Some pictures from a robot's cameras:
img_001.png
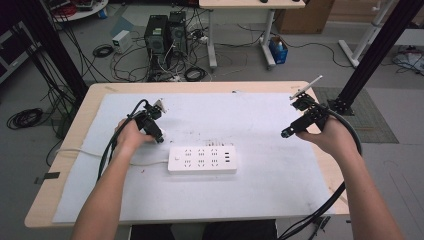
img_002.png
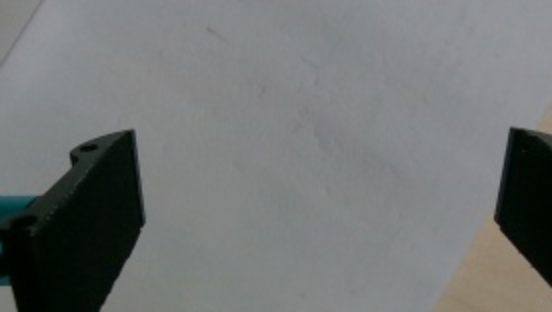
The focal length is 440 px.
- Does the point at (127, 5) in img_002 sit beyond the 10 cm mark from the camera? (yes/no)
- Yes.
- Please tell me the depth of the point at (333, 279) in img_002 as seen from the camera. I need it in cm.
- Approx. 23.9 cm.
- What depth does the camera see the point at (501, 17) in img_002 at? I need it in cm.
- Approx. 24.1 cm.
